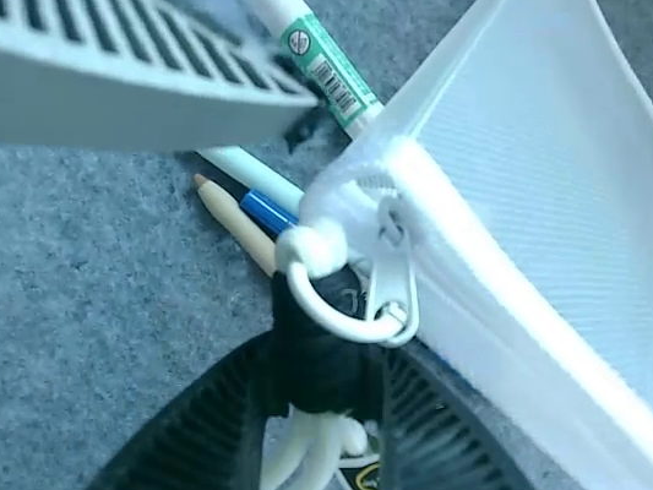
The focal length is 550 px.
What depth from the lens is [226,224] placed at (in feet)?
0.75

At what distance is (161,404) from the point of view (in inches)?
8.71

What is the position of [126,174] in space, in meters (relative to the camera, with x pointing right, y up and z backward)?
(-0.081, 0.029, -0.230)

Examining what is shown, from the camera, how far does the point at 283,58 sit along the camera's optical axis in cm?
24.1

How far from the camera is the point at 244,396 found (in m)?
0.10

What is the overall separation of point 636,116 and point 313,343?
0.765 feet

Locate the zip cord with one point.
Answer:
(315, 246)

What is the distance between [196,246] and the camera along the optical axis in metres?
0.23

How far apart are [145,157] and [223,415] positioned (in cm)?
16.0

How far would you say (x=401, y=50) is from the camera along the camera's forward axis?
0.25m

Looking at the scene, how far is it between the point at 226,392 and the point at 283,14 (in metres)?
0.18

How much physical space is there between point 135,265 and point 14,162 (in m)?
0.06

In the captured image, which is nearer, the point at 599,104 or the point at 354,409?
the point at 354,409

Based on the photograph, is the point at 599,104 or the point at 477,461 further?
the point at 599,104

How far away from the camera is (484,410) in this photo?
0.24 meters

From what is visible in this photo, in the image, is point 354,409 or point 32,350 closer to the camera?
point 354,409

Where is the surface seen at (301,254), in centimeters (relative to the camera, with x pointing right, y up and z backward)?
(-0.5, -0.2, -11.1)

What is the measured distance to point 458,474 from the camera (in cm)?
8.4
